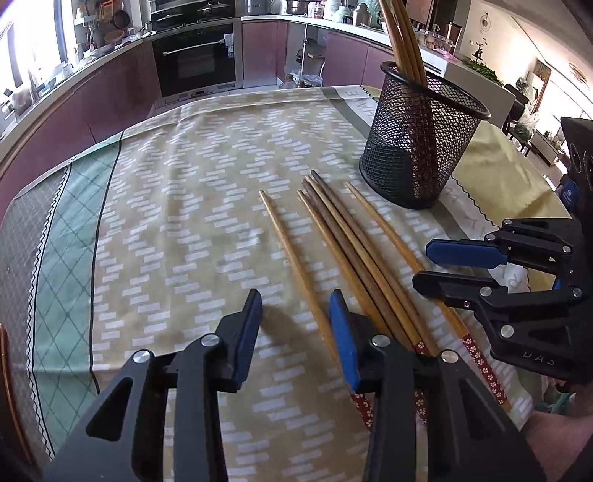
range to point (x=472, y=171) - 8.8 inches
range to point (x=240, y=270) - 5.5 inches
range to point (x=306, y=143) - 8.3 inches
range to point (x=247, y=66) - 70.4 inches
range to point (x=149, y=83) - 58.6 inches
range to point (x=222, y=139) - 8.4 inches
